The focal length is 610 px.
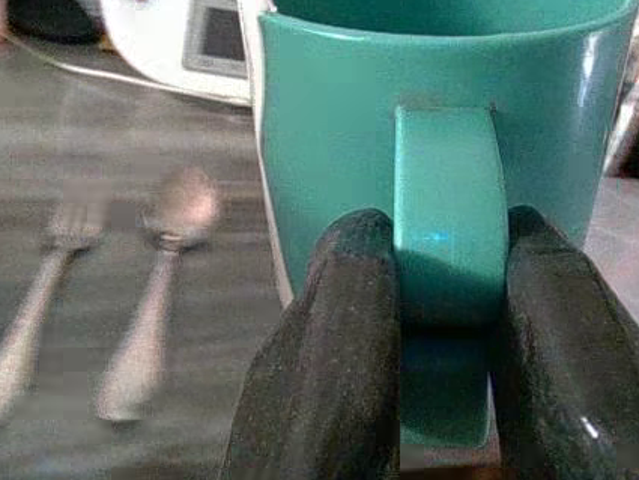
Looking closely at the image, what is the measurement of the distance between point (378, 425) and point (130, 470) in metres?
0.197

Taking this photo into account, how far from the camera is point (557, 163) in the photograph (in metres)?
0.111

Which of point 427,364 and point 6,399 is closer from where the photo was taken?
point 427,364

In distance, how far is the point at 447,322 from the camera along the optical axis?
0.262ft

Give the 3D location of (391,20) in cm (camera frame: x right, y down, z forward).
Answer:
(2.1, -6.4, 17.5)

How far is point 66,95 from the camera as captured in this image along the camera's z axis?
545mm

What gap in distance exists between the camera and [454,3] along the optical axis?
0.169 metres

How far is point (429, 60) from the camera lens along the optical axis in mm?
92

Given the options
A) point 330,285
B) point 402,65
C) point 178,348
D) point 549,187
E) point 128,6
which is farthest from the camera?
point 128,6

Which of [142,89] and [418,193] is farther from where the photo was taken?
[142,89]

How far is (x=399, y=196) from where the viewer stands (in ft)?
0.268

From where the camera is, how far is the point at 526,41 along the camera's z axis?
3.61 inches

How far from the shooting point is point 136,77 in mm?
615

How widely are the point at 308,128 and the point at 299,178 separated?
13 millimetres

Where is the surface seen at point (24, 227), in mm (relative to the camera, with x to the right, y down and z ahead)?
(-157, -7, 345)

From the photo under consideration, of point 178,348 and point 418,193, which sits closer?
point 418,193

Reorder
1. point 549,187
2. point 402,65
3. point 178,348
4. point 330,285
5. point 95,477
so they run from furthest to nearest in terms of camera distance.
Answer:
point 178,348 > point 95,477 > point 549,187 > point 402,65 > point 330,285

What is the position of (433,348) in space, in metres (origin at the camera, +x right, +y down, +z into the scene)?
(0.016, 0.015, 0.083)

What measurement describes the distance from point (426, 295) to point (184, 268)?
272 mm

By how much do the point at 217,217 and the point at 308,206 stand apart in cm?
27.2

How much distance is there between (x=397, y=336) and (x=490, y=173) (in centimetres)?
2.8

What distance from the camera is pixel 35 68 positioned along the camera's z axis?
0.596m

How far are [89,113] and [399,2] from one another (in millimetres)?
404
